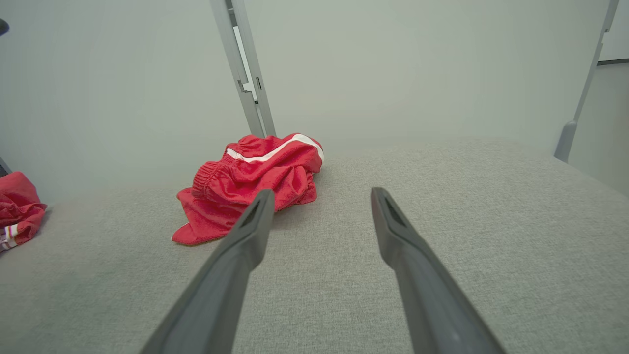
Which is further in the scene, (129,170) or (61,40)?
(129,170)

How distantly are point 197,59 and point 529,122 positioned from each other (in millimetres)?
1003

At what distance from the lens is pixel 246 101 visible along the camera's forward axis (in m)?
0.731

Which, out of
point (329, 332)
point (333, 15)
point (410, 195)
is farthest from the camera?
point (333, 15)

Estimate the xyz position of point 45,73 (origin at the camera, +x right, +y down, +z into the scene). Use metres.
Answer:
(-0.824, -0.317, 0.698)

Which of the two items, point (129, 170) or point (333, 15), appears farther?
point (129, 170)

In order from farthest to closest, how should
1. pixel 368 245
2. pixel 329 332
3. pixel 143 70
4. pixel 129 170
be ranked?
1. pixel 129 170
2. pixel 143 70
3. pixel 368 245
4. pixel 329 332

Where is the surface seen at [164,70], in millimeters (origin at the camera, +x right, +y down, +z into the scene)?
(-435, -307, 692)

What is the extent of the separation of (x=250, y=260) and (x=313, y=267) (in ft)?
0.584

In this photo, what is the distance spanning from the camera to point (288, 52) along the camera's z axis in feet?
2.171

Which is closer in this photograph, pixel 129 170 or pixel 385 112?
pixel 385 112

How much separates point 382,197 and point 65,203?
678 millimetres

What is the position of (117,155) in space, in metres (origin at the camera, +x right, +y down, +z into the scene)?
(-0.685, -0.072, 0.827)

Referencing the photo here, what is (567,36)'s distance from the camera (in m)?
0.613

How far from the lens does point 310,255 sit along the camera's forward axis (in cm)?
25.7

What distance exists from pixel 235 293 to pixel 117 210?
1.552 ft

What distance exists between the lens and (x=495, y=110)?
2.349ft

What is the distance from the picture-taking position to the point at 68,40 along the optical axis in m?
0.656

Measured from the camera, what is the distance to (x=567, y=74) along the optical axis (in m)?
0.659

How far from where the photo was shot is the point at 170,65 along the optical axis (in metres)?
0.686

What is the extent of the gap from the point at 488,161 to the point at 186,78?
0.767 meters

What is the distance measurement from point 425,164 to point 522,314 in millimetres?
240

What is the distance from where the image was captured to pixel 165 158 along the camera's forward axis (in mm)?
827
